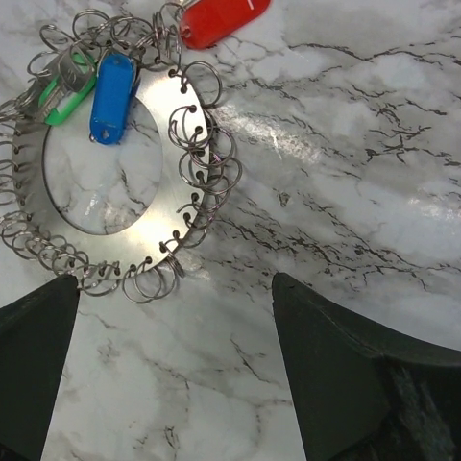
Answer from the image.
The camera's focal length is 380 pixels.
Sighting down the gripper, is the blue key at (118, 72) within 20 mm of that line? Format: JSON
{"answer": false}

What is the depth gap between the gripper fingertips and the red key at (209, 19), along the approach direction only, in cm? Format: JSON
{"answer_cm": 11.9}

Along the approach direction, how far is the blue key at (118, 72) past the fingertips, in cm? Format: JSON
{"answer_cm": 11.5}

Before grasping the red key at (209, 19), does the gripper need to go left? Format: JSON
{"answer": false}

